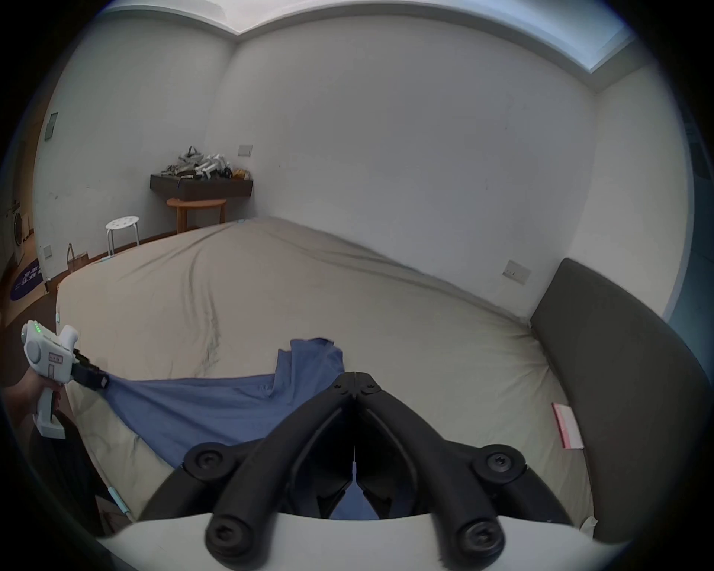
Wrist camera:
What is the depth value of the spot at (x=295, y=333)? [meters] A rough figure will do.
0.54 m

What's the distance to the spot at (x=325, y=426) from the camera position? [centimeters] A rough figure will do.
7 cm

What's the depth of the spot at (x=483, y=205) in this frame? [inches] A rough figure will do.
39 in

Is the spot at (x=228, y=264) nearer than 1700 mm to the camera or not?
Yep

